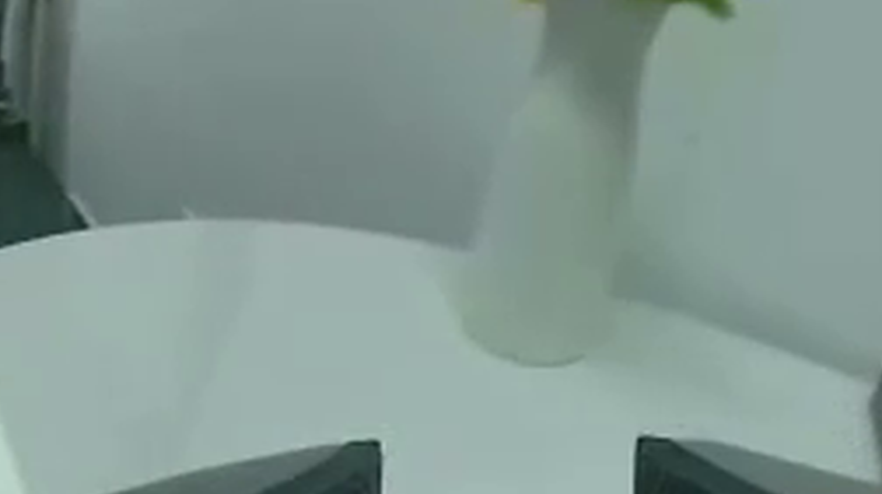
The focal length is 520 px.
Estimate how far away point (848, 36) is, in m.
0.397
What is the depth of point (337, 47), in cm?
76.0
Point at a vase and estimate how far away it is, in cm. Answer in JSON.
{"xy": [554, 222], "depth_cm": 30.9}
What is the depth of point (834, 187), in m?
0.414
